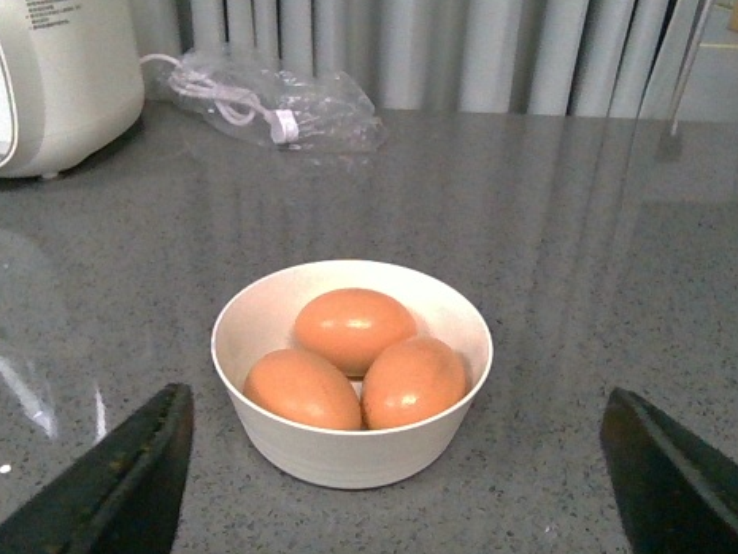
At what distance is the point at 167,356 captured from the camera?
326 millimetres

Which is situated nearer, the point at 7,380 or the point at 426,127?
the point at 7,380

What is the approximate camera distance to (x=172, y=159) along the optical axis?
55.7 cm

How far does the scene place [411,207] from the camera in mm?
494

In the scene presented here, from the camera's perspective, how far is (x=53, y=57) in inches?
17.57

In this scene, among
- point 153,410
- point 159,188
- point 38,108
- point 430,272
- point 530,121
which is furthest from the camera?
point 530,121

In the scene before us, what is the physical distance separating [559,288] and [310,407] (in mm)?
216

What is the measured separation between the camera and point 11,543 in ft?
0.206

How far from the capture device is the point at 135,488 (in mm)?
77

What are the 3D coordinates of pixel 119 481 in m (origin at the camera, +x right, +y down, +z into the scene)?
(-0.030, 0.025, 0.076)

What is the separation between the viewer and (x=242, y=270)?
40.2 cm

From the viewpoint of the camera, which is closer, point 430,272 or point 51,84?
point 430,272

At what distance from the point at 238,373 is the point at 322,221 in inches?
8.41

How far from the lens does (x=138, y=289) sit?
377mm

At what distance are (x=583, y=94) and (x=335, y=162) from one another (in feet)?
1.067

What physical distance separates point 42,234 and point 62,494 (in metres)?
0.415

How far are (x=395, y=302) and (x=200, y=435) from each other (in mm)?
107

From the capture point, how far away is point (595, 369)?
13.15 inches

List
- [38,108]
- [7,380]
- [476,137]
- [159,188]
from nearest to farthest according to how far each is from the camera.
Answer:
[7,380], [38,108], [159,188], [476,137]

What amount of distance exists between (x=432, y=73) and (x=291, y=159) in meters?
0.244

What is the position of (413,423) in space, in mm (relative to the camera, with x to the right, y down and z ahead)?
(16, 53, 231)

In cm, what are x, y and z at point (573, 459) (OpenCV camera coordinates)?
(8.9, 7.9, 28.0)

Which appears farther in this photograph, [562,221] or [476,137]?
[476,137]
